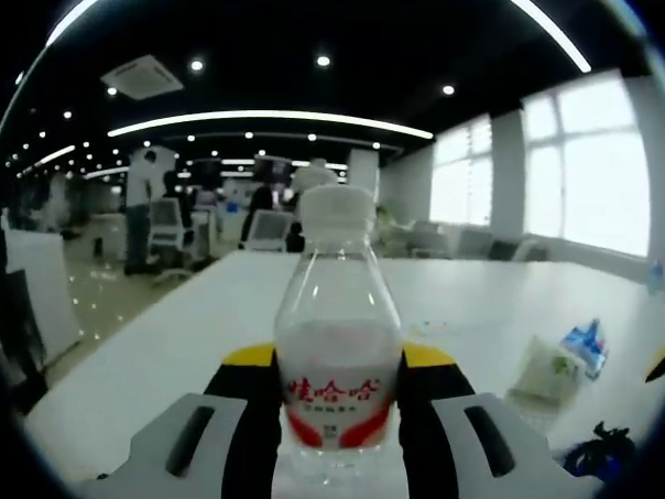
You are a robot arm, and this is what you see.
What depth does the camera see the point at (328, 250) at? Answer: Depth: 8.7 cm.
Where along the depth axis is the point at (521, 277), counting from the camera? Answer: About 70.2 cm from the camera.
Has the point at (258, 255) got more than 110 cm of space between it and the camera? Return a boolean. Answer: false
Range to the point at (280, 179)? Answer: Estimated at 301.8 cm.
